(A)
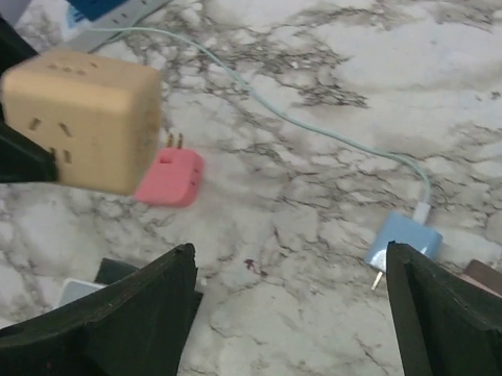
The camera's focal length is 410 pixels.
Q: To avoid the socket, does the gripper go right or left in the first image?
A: right
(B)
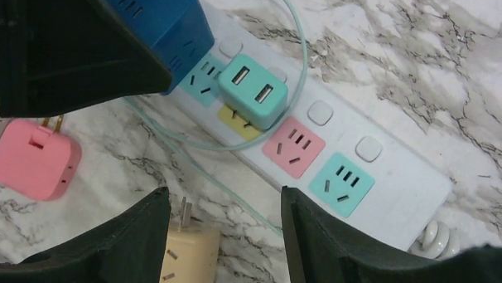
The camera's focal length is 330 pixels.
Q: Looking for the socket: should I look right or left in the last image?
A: right
